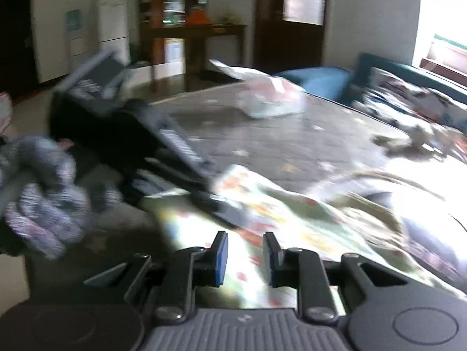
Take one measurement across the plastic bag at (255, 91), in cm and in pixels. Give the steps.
True span ≈ 9.3 cm
Edges: (248, 117), (261, 72)
Span in the image = √((261 − 248)² + (117 − 72)²) = 47 px
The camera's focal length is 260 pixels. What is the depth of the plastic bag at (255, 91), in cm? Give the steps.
Distance = focal length × true span ÷ span in the image = 260 × 9.3 ÷ 47 = 51.4 cm
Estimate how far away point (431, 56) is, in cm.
161.8
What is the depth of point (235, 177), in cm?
29.6
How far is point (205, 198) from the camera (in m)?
0.214
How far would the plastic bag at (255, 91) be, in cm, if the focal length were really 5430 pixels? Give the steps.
Distance = focal length × true span ÷ span in the image = 5430 × 9.3 ÷ 47 = 1074.4 cm
